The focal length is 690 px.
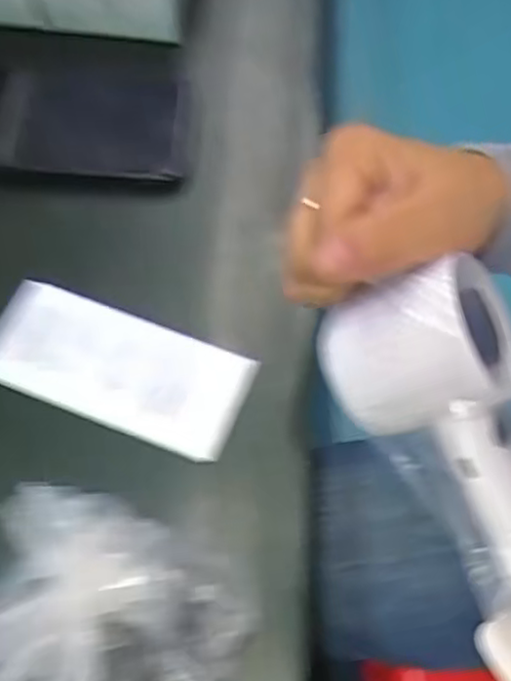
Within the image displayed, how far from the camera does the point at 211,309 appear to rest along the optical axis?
387 mm

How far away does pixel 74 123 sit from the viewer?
1.328ft

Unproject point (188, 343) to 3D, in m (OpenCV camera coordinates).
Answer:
(-0.033, 0.002, 0.346)

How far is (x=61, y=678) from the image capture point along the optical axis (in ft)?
0.74

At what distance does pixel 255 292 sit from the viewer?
1.255 feet

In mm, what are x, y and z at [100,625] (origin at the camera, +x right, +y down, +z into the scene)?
(-52, 98, 234)

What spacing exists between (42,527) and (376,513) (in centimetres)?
25.7

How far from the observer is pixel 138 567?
0.24 m

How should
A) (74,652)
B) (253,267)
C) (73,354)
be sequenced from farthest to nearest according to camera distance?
(253,267)
(73,354)
(74,652)

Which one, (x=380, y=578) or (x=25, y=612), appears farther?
(x=380, y=578)

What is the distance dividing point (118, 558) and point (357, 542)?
23.6 centimetres

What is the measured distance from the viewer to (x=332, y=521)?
44.2 centimetres

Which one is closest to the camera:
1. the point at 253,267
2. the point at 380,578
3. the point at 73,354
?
the point at 73,354

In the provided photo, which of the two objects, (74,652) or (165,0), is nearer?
(74,652)

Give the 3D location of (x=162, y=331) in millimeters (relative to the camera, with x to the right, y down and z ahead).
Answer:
(-46, -4, 348)

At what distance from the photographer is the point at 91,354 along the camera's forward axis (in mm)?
342

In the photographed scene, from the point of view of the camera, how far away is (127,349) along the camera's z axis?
343mm

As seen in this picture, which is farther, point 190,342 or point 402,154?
point 190,342

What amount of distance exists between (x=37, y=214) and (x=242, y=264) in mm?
113

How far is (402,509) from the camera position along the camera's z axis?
1.439 feet

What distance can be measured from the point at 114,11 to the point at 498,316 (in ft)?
1.00

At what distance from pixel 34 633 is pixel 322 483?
0.797 ft
